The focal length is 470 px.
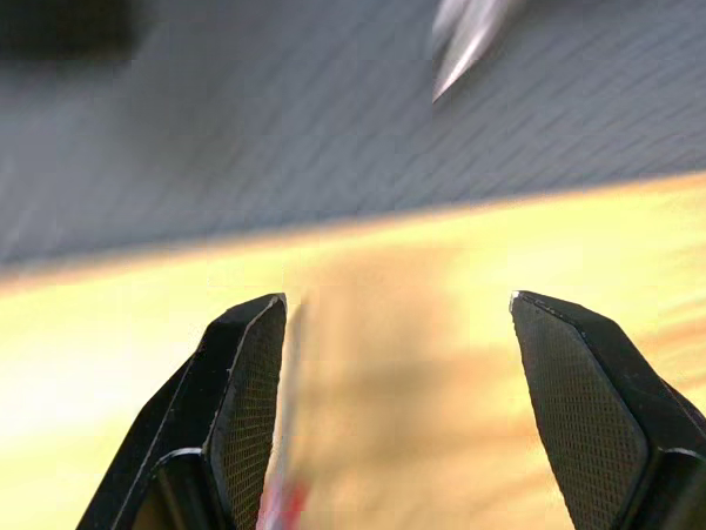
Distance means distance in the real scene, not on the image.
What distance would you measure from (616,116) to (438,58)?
0.13 m

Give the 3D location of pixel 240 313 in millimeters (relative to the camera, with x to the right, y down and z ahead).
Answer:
(-21, 9, 86)

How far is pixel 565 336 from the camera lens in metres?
0.08

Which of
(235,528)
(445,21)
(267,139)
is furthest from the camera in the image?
(267,139)

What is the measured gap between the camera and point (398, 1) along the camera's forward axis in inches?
8.13

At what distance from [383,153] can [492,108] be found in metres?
0.07

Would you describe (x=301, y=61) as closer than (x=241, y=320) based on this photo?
No

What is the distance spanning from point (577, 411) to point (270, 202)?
9.25 inches

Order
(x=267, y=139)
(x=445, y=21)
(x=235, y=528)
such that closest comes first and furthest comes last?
1. (x=235, y=528)
2. (x=445, y=21)
3. (x=267, y=139)

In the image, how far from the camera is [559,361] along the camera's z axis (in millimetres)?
82

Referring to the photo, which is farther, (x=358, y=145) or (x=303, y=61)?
(x=358, y=145)

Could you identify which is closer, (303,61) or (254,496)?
(254,496)

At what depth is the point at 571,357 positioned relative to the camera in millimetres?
78

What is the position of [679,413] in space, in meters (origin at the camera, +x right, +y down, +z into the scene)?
(0.044, 0.020, 0.062)

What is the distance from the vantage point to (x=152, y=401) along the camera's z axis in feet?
0.22

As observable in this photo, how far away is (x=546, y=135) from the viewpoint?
285 mm

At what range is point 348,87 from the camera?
236mm

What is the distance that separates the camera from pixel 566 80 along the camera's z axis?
257 millimetres

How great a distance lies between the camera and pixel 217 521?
0.208 feet

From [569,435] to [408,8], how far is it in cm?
19.6

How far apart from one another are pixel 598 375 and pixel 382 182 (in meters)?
0.23

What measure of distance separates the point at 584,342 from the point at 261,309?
5.7 centimetres

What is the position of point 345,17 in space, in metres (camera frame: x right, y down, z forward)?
(-0.003, -0.111, 0.208)
